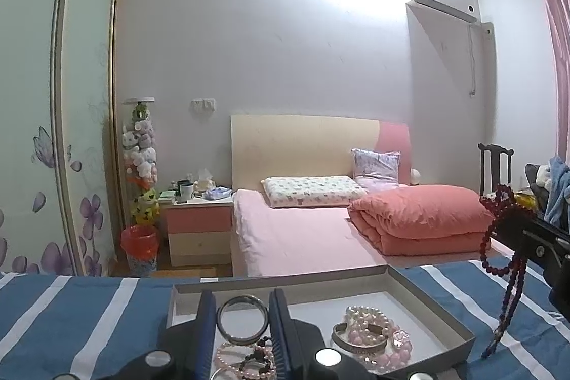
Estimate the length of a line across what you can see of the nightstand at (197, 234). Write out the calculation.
Real span ≈ 46.7 cm
Opposite edges: (196, 198), (199, 265)
Apparent span = √((199 − 196)² + (265 − 198)²) = 67 px
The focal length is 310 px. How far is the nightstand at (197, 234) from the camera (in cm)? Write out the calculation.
Depth = focal length × real span ÷ apparent span = 310 × 46.7 ÷ 67 = 216.1 cm
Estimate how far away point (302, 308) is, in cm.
40.2
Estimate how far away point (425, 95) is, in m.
2.237
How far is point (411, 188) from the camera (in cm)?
142.1
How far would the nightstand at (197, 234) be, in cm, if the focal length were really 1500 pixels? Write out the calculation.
Depth = focal length × real span ÷ apparent span = 1500 × 46.7 ÷ 67 = 1045.5 cm
